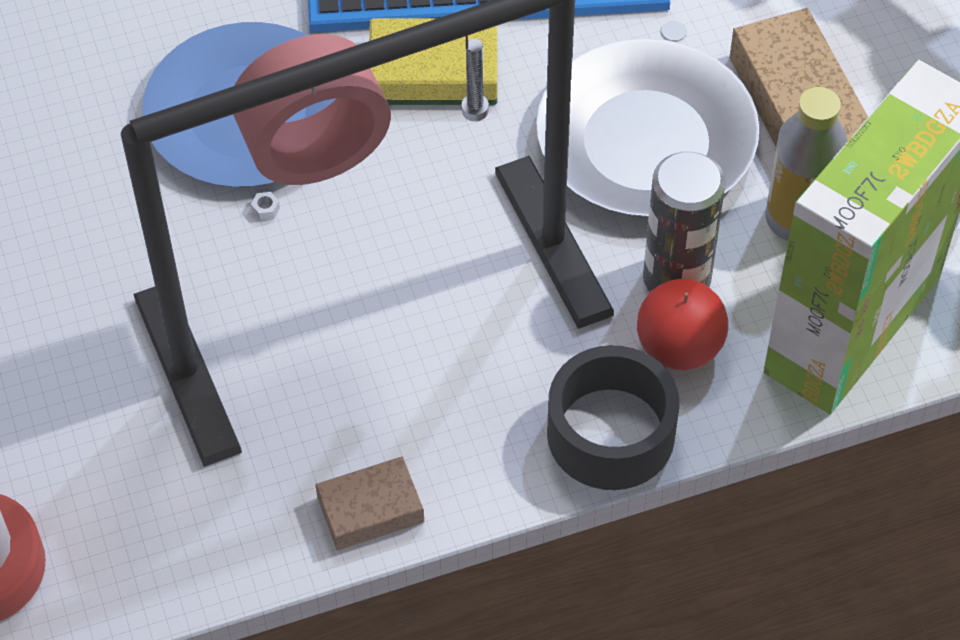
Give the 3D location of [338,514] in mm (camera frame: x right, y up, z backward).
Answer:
(-101, -139, -1638)

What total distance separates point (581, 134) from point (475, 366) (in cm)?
23.1

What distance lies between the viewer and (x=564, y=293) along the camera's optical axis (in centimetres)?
175.1

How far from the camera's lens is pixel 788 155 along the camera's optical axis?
1.709m

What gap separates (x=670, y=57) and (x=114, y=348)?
1.670 feet

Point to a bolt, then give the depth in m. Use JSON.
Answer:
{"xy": [474, 83], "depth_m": 1.570}

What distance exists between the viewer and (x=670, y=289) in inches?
66.71

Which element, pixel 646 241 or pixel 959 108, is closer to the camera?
pixel 959 108

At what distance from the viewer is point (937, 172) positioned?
1.560 m

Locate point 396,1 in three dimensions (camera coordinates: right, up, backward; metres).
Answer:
(-0.069, 0.264, -1.901)

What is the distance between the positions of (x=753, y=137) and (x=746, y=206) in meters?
0.056

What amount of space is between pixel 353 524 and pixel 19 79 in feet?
1.678

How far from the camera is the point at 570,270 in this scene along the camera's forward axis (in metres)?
1.762

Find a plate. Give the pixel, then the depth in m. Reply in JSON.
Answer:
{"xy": [651, 119], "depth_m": 1.850}

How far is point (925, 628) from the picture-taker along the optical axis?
2485 millimetres

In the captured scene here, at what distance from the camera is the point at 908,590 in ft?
8.233

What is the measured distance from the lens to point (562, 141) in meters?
1.663

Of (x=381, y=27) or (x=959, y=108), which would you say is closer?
(x=959, y=108)

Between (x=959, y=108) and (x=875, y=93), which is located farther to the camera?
(x=875, y=93)
